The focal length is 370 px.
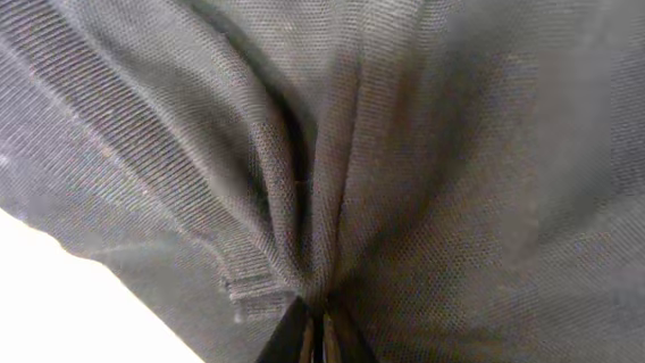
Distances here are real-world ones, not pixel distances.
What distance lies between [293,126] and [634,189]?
0.084 m

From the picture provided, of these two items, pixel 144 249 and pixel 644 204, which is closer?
pixel 644 204

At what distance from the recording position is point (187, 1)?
8.7 centimetres

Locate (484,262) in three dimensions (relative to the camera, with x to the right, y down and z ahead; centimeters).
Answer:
(4.1, 2.0, 9.4)

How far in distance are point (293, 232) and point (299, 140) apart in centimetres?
2.4

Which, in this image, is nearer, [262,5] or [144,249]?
[262,5]

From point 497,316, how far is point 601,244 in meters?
0.031

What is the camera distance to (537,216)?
9.1 cm

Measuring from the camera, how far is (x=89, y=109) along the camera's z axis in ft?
0.301

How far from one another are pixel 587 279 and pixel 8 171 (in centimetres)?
16.1

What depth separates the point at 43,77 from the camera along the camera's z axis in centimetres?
9.0

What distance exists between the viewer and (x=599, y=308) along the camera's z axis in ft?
0.308

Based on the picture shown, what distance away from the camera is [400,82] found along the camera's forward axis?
86 mm

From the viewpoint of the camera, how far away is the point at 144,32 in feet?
0.289

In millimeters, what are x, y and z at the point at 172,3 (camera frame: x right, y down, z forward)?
(-35, -42, 85)

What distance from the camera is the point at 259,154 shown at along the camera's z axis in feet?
0.310

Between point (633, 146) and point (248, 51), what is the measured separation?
94 millimetres

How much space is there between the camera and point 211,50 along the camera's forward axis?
87 millimetres

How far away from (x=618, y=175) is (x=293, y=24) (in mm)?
85

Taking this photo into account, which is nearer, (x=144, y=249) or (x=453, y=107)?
(x=453, y=107)

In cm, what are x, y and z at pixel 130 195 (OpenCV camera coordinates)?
(-5.2, 0.4, 9.9)
